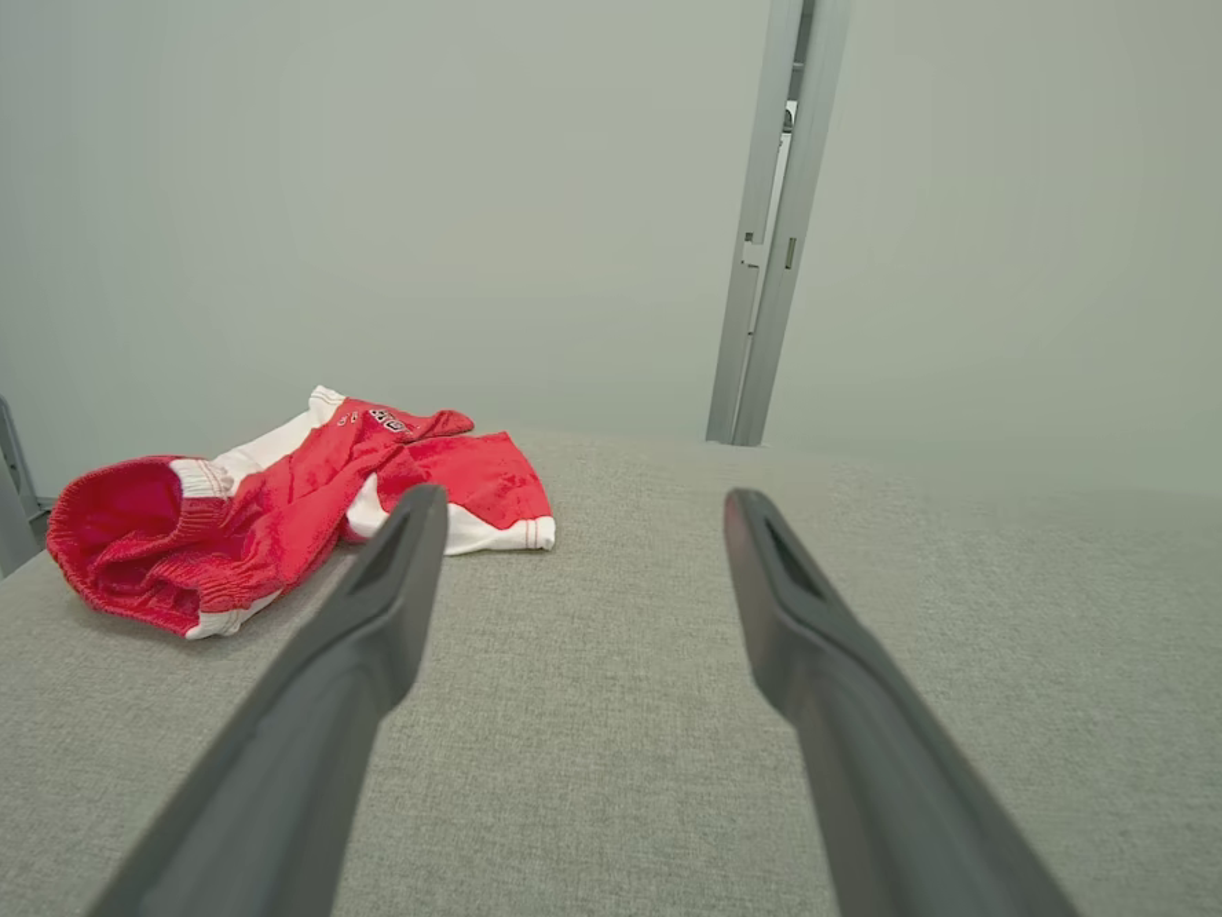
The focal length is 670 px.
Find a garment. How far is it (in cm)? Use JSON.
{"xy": [187, 534], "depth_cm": 32.0}
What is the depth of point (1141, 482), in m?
0.861
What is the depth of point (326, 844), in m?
0.065
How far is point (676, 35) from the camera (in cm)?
70.0
